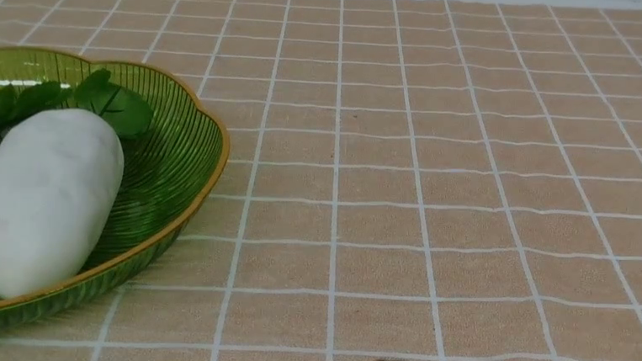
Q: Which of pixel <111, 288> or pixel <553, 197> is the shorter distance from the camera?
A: Pixel <111, 288>.
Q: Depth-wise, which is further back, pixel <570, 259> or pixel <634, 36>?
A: Pixel <634, 36>.
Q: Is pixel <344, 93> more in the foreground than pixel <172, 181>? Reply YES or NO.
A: NO.
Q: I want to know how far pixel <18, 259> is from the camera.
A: ~30.5 centimetres.
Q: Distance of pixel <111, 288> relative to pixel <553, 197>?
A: ~24.2 centimetres.
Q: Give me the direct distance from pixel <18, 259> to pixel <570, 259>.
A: ~25.1 centimetres.
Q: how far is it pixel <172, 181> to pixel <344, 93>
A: ~16.7 centimetres.
